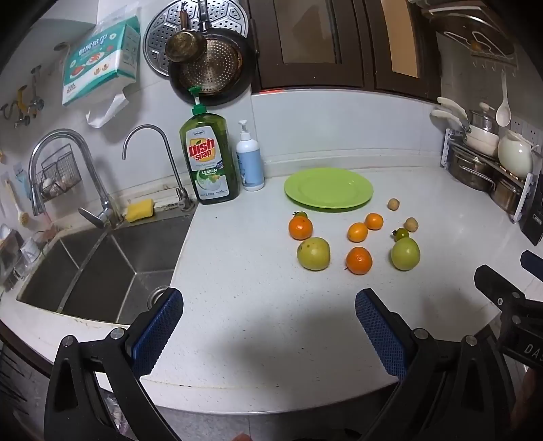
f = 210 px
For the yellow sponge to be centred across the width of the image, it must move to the right.
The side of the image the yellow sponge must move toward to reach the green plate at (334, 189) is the right.
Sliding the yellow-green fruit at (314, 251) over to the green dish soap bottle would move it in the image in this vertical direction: up.
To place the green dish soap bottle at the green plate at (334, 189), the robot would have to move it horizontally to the right in the image.
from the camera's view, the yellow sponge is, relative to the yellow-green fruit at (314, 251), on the left.
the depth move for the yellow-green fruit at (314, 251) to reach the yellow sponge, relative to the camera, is farther
